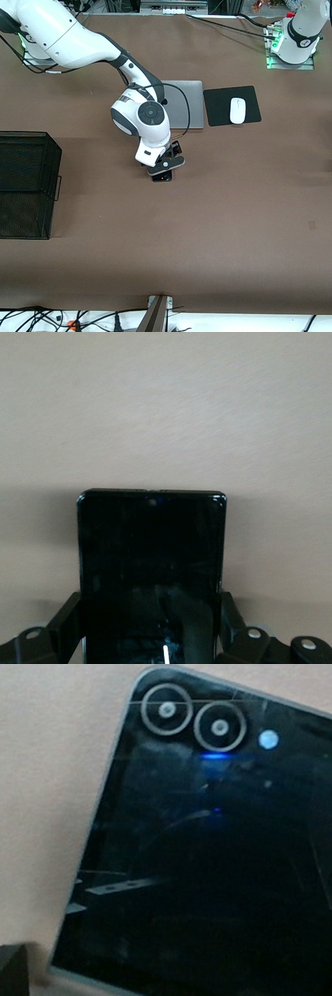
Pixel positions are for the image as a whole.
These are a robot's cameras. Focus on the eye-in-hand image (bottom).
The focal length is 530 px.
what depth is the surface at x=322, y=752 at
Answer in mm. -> 131
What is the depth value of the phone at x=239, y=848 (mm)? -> 136
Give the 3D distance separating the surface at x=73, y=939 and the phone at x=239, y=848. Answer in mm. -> 50
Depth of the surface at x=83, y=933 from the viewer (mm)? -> 146
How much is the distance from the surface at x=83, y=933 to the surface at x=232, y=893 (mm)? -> 41
